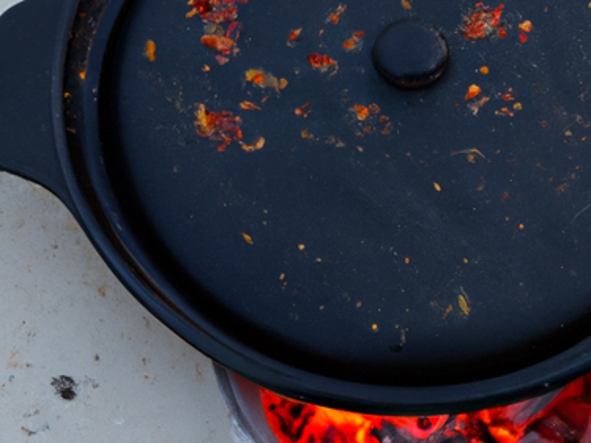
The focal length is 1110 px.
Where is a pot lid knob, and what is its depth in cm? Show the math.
Pixel: (410, 54)
Edges: (372, 49), (448, 57)
Span in the image = sqrt((448 - 372)^2 + (57 - 49)^2) = 76 px
Real span ≈ 3.6 cm
Distance from the camera = focal length * real span / span in the image = 1110 * 3.6 / 76 = 52.6 cm
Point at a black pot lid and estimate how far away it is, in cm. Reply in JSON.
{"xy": [401, 122], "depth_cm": 54.6}
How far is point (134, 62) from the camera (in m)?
0.56
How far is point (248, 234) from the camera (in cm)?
54.4
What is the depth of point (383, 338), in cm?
53.8
